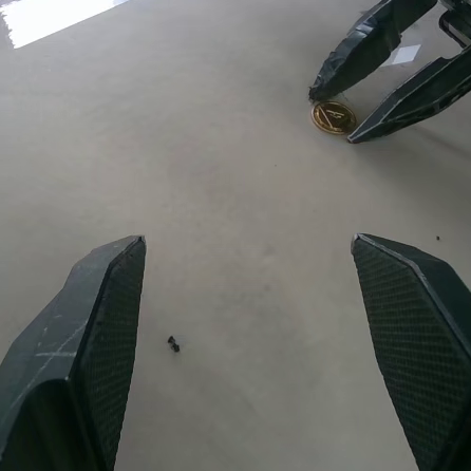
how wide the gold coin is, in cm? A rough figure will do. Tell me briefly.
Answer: Somewhere near 2 centimetres.
